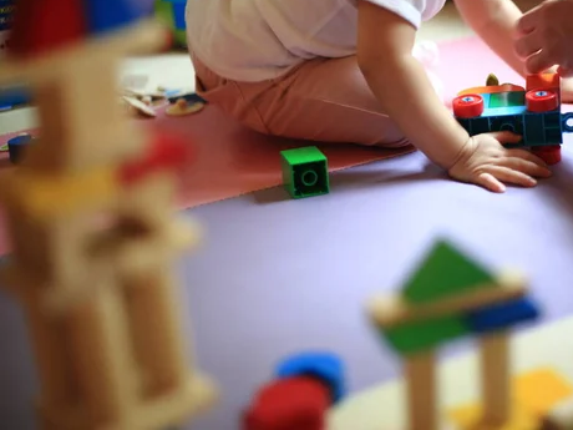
Please tell me whether the toy train located at (x=518, y=112) or the red toy block located at (x=157, y=158) is farther from the camera.
the toy train
how far between the toy train located at (x=518, y=112) and the green wooden block located at (x=444, y=276)
Use mm. No need to be exact.
about 564 millimetres
What's the depth to the green wooden block located at (x=444, y=276)? Use mm. No need to be exact.
about 718 millimetres
Please give distance of the blue toy block located at (x=525, y=126) from the red toy block located at (x=157, y=158). Use mm. No need to be exact.
about 613 millimetres
In this picture, how far from the camera is the blue toy block located at (x=525, y=126)? Use mm. No need to be exact.
about 1253 millimetres
